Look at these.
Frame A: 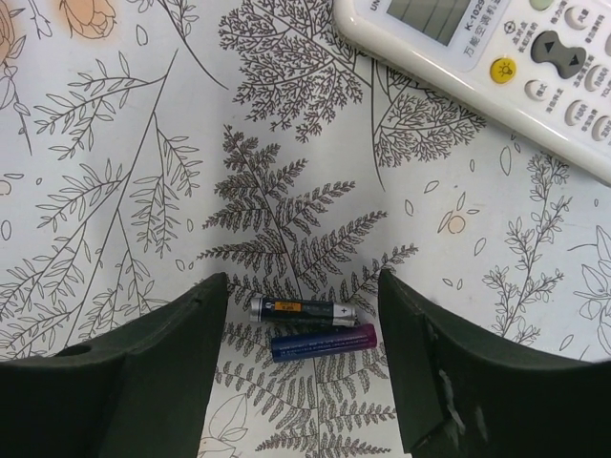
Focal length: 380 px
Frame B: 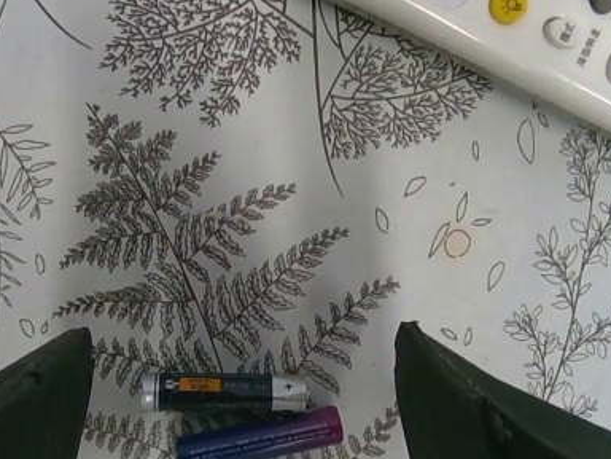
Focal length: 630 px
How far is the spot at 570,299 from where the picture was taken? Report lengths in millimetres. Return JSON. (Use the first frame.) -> {"answer_mm": 162}
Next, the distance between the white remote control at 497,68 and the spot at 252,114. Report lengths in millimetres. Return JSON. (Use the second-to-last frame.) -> {"answer_mm": 86}
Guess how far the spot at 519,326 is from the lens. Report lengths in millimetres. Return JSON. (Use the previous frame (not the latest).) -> {"answer_mm": 163}
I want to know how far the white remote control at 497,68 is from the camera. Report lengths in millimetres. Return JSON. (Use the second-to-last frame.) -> {"answer_mm": 121}
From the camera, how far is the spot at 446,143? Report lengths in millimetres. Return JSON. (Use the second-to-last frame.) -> {"answer_mm": 147}
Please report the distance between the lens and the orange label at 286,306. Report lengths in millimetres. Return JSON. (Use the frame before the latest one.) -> {"answer_mm": 148}
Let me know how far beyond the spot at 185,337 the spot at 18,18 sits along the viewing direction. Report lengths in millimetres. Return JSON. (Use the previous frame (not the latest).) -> {"answer_mm": 34}
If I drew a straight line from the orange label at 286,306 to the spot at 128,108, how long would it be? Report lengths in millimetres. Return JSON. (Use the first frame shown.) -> {"answer_mm": 96}
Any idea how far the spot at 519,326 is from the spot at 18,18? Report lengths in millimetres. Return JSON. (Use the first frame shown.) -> {"answer_mm": 230}
